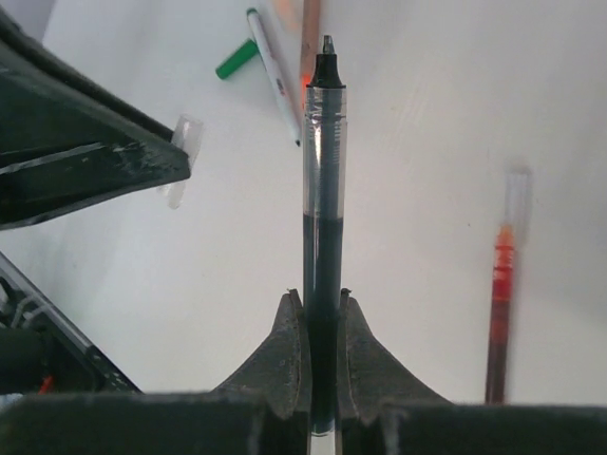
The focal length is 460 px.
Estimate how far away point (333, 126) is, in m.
0.099
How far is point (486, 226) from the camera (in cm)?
25.1
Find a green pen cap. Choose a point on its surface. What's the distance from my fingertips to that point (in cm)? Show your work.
Where the fingertips would meet: pixel (326, 303), depth ≈ 14.9 cm
Green pen cap: pixel (244, 53), depth ≈ 35.9 cm
Ahead = object depth - fingertip depth = 35.9 - 14.9 = 21.0 cm
Right of the fingertips ≈ -6.7 cm
Down from the fingertips ≈ -17.4 cm
Distance = √(ahead² + right² + down²) = √(21.0² + (-6.7)² + (-17.4)²) = 28.1 cm
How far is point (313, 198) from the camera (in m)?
0.106
